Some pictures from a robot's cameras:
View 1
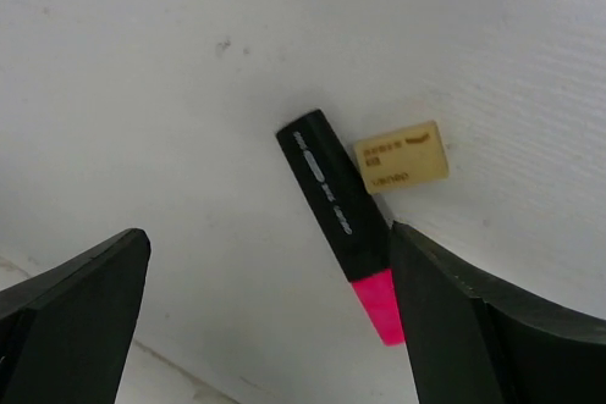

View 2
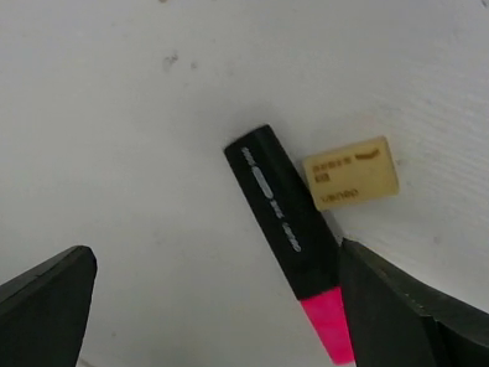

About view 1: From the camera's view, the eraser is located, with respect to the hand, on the right.
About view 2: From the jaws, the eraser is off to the right as seen in the photo.
